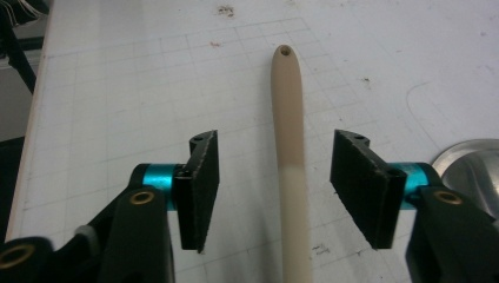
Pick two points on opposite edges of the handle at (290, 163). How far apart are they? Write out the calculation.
True size ≈ 1.8 cm
Endpoints: (277, 164), (304, 163)
Apparent size = √((304 - 277)² + (164 - 163)²) = 27 px
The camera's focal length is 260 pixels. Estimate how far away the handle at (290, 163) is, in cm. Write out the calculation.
Distance = focal length × true size / apparent size = 260 × 1.8 / 27 = 17.3 cm
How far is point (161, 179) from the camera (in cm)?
7.1
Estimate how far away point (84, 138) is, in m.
0.175
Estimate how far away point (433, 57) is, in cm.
23.6
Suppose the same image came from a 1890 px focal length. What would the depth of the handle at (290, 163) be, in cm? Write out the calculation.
Distance = focal length × true size / apparent size = 1890 × 1.8 / 27 = 126.0 cm
